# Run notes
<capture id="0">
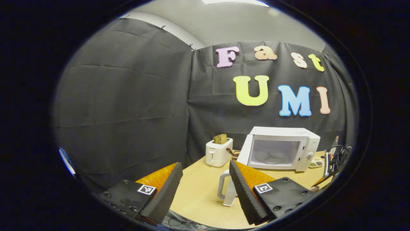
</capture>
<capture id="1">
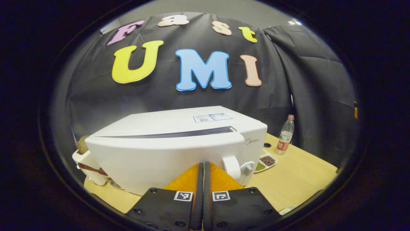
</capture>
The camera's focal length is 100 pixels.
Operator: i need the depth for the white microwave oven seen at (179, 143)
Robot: Roughly 13.4 cm
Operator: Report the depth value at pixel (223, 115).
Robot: Roughly 27.4 cm
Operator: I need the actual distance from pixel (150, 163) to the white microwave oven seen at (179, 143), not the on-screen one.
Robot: Roughly 6.4 cm
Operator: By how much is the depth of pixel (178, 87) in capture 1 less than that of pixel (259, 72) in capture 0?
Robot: 28.0 cm
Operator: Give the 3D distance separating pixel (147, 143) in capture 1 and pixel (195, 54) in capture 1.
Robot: Roughly 65.7 cm
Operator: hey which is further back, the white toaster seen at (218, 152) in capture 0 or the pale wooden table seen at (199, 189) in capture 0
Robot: The white toaster
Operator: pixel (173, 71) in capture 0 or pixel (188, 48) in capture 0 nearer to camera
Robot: Pixel (173, 71) in capture 0
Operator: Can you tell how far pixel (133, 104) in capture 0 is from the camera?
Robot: Roughly 60.8 cm
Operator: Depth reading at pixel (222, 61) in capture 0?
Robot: Roughly 104.1 cm
